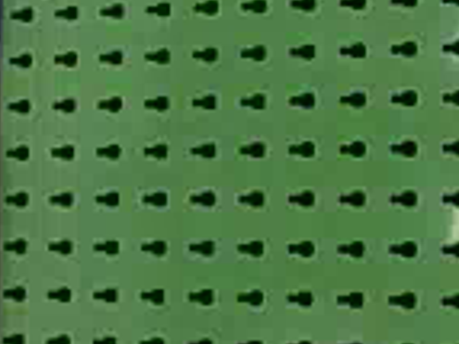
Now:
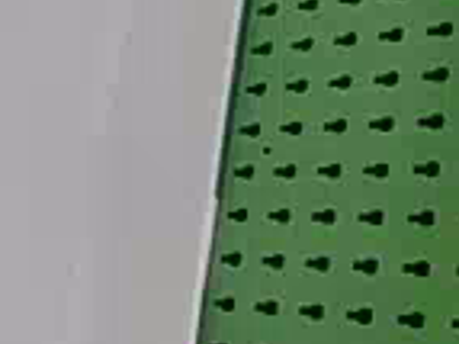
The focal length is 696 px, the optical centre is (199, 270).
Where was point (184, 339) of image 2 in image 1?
out of view
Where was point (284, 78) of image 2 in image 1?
out of view
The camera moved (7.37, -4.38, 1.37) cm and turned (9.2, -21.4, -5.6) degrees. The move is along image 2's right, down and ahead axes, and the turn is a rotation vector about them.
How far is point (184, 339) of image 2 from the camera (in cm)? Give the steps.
Same point in image 1: out of view, so can't triangulate
Estimated depth ~ 75.9 cm
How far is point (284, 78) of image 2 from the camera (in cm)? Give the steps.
Same point in image 1: out of view, so can't triangulate
Estimated depth ~ 80.1 cm
